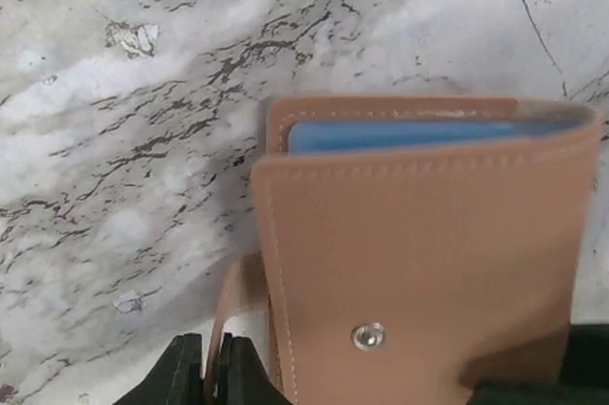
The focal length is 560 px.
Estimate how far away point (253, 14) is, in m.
0.131
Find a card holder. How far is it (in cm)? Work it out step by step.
Pixel: (416, 257)
Edge pixels: (251, 258), (572, 281)
Apparent span = √((572 - 251)² + (281 - 258)²) = 322 px
Physical span ≈ 8.2 cm
Distance = focal length × physical span / apparent span = 560 × 8.2 / 322 = 14.3 cm
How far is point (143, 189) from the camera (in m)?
0.143
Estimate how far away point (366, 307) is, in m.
0.139
